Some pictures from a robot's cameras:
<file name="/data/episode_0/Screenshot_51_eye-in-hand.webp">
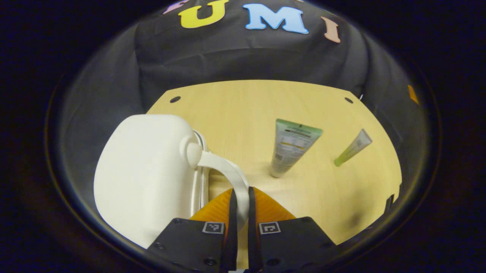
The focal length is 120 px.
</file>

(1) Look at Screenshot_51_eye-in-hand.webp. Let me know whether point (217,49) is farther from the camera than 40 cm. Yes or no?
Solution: Yes
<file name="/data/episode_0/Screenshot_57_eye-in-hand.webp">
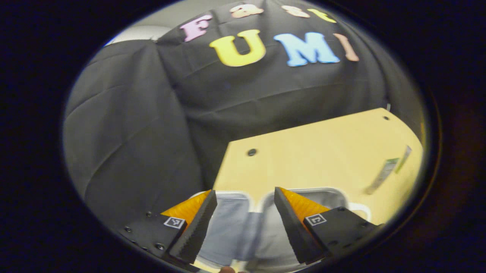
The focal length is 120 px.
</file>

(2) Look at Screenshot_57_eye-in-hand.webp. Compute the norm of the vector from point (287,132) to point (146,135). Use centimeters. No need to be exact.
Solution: 94 cm
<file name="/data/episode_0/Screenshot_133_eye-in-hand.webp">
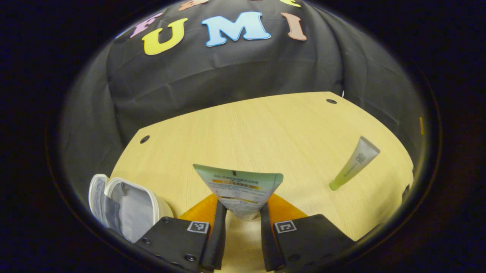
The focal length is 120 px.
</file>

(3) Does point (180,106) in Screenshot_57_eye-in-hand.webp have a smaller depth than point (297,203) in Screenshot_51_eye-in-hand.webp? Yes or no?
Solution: No
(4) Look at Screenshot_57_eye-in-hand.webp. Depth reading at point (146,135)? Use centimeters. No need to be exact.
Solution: 65 cm
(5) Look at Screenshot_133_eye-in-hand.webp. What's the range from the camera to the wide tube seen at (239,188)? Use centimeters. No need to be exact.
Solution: 8 cm
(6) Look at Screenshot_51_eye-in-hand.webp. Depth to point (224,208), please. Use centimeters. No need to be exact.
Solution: 10 cm
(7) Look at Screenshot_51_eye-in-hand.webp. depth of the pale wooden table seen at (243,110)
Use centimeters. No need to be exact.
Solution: 43 cm
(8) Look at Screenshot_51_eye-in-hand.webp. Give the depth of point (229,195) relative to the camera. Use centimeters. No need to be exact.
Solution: 13 cm
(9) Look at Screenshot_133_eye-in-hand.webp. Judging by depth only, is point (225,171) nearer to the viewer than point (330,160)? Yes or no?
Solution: Yes
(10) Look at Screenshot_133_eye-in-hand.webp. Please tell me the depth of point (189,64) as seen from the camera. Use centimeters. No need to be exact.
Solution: 59 cm
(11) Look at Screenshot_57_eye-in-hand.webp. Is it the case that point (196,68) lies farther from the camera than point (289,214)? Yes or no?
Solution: Yes
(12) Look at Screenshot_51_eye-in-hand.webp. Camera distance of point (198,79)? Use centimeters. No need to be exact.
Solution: 76 cm
